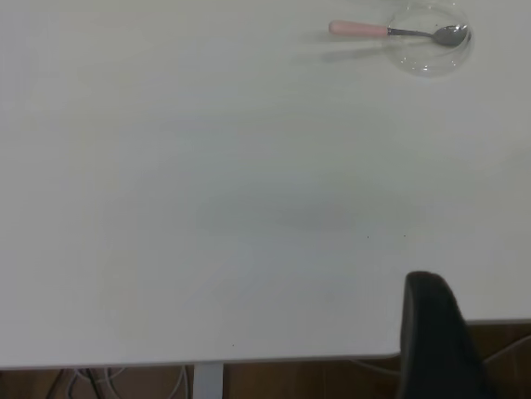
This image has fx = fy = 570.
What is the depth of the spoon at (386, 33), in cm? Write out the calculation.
Real size ≈ 13.9 cm
Edges: (329, 31), (465, 36)
Size in pixels = √((465 - 329)² + (36 - 31)²) = 136 px
Distance from the camera = focal length × real size / size in pixels = 570 × 13.9 / 136 = 58.3 cm
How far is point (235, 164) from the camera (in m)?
0.52
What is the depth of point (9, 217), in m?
0.50
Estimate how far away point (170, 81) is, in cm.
56.2
